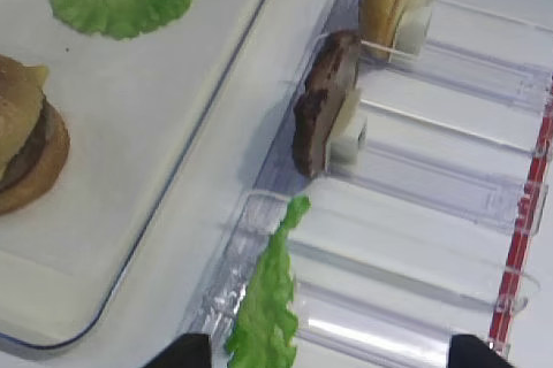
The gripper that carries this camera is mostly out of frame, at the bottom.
<question>How far should I advance the hand so its fingertips are level with the red strip at (539, 166)?
[A] 0.436 m [B] 0.281 m</question>
<answer>B</answer>
<question>how far left or right do the fingers have to go to be in line with the red strip at (539, 166)
[A] left: 0.146 m [B] right: 0.146 m</question>
<answer>B</answer>
